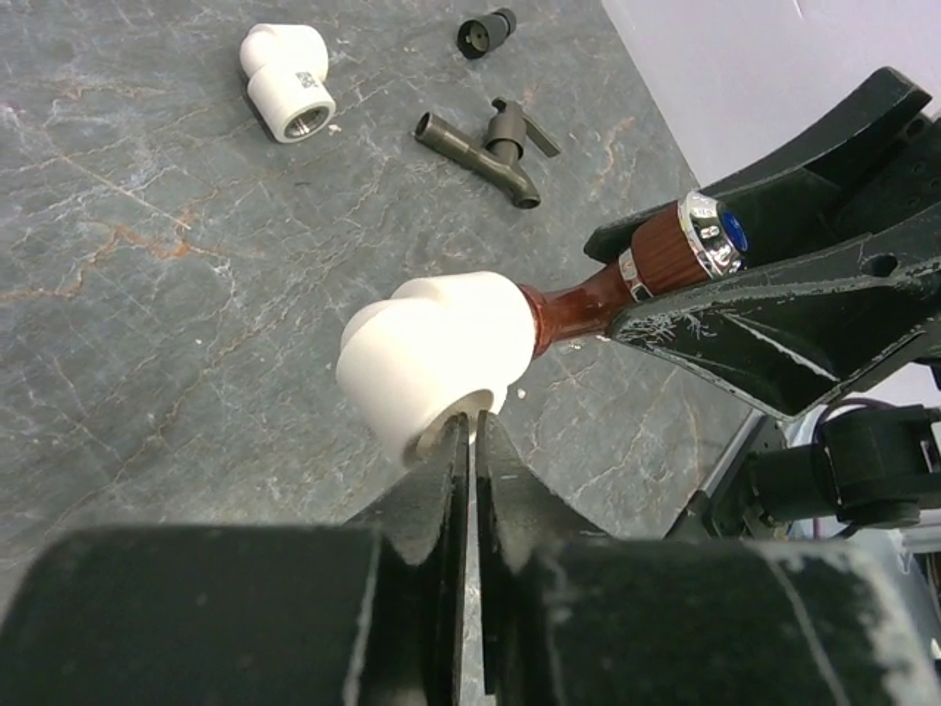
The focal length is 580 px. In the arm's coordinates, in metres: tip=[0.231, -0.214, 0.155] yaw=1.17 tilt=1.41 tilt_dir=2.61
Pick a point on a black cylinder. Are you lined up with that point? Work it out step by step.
Black cylinder: pixel (481, 33)
Where the gripper would land, going straight down: (270, 521)
Gap right in the picture ~ 0.093 m
Gap up in the picture ~ 0.389 m
Picture right, in the arm's axes = (cos(yaw), sin(yaw)) = (cos(1.17), sin(1.17)) = (0.390, 0.921)
Picture up, in the arm's axes = (-sin(yaw), cos(yaw)) = (-0.921, 0.390)
Move = gap right * picture right + gap up * picture up = 0.093 * (0.390, 0.921) + 0.389 * (-0.921, 0.390) = (-0.322, 0.237) m
Target = tip + move = (0.231, -0.214) + (-0.322, 0.237) = (-0.091, 0.023) m
Length of the move = sqrt((-0.322)**2 + 0.237**2) = 0.400 m
Lined up (within 0.02 m)? 0.400 >= 0.02, so no
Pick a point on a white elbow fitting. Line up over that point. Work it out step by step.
White elbow fitting: pixel (430, 353)
Where the gripper would land, going straight down: (270, 521)
Gap right in the picture ~ -0.019 m (measured parallel to the ground, though from here the point appears right of the landing spot)
Gap up in the picture ~ 0.012 m
Picture right, in the arm's axes = (cos(yaw), sin(yaw)) = (cos(1.17), sin(1.17)) = (0.390, 0.921)
Picture up, in the arm's axes = (-sin(yaw), cos(yaw)) = (-0.921, 0.390)
Move = gap right * picture right + gap up * picture up = -0.019 * (0.390, 0.921) + 0.012 * (-0.921, 0.390) = (-0.018, -0.013) m
Target = tip + move = (0.231, -0.214) + (-0.018, -0.013) = (0.213, -0.227) m
Length of the move = sqrt((-0.018)**2 + (-0.013)**2) = 0.022 m
Lined up to begin with (within 0.02 m)? 0.022 >= 0.02, so no
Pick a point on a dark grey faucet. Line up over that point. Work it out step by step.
Dark grey faucet: pixel (494, 161)
Where the gripper would land, going straight down: (270, 521)
Gap right in the picture ~ 0.110 m
Gap up in the picture ~ 0.265 m
Picture right, in the arm's axes = (cos(yaw), sin(yaw)) = (cos(1.17), sin(1.17)) = (0.390, 0.921)
Picture up, in the arm's axes = (-sin(yaw), cos(yaw)) = (-0.921, 0.390)
Move = gap right * picture right + gap up * picture up = 0.110 * (0.390, 0.921) + 0.265 * (-0.921, 0.390) = (-0.201, 0.205) m
Target = tip + move = (0.231, -0.214) + (-0.201, 0.205) = (0.030, -0.009) m
Length of the move = sqrt((-0.201)**2 + 0.205**2) = 0.287 m
Lined up to begin with (within 0.02 m)? 0.287 >= 0.02, so no
